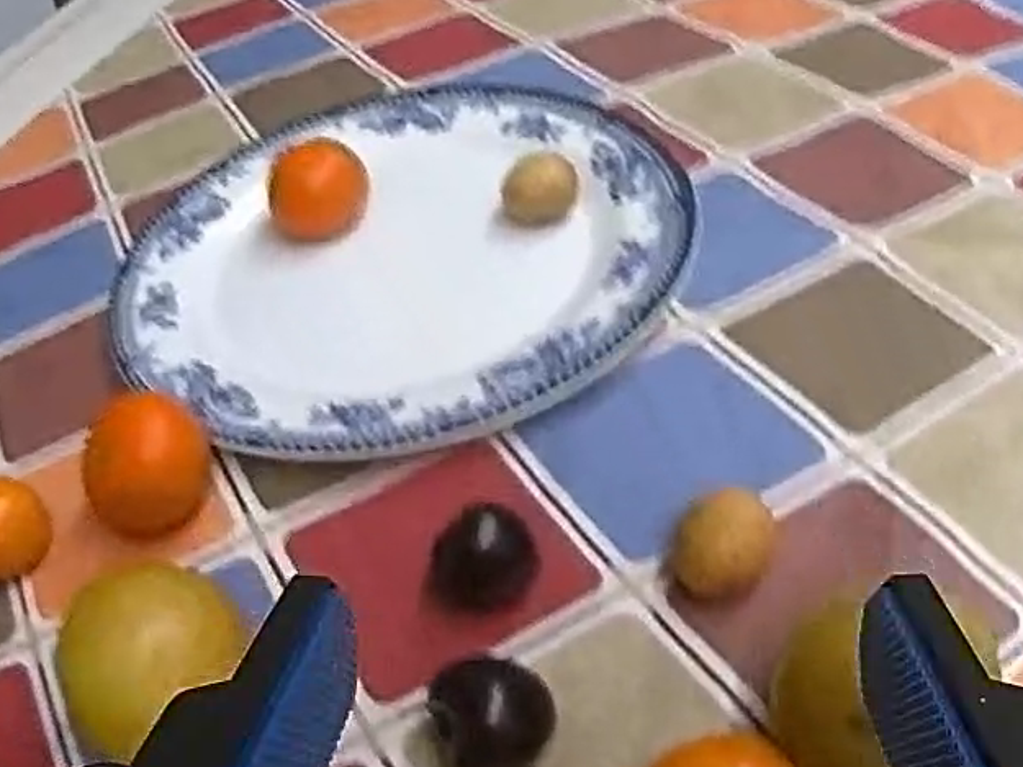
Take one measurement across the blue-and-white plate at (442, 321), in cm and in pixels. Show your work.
True size ≈ 21.3 cm
Edge pixels: (114, 356), (691, 193)
Size in pixels = √((691 − 114)² + (356 − 193)²) = 600 px
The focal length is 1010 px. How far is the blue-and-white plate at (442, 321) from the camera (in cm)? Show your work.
Distance = focal length × true size ÷ size in pixels = 1010 × 21.3 ÷ 600 = 35.9 cm
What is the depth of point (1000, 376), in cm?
30.1
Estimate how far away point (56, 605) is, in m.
0.255
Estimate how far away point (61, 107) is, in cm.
51.6
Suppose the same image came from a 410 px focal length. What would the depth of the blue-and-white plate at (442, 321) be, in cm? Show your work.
Distance = focal length × true size ÷ size in pixels = 410 × 21.3 ÷ 600 = 14.6 cm
